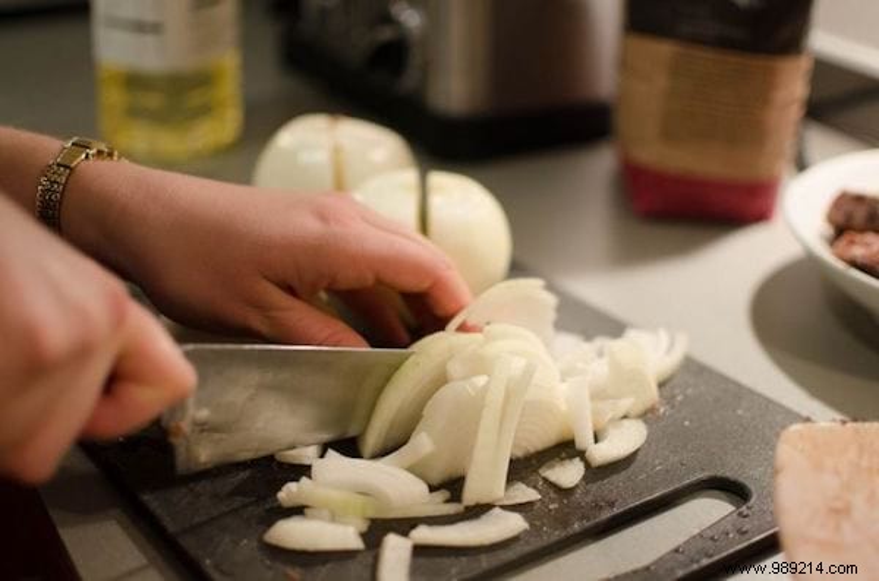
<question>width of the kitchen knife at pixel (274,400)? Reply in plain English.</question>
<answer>Close to 46 mm.</answer>
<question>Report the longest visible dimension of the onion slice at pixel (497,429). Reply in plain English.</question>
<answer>That's around 64 mm.</answer>
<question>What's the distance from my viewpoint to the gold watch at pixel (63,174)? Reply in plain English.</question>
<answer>Roughly 826 mm from the viewpoint.</answer>
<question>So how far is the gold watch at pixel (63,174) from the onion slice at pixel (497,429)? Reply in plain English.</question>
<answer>My estimate is 232 mm.</answer>
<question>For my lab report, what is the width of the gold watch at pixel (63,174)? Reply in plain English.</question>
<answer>I'd put it at 11 mm.</answer>
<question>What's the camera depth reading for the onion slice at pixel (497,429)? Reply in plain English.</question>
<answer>Approximately 776 mm.</answer>
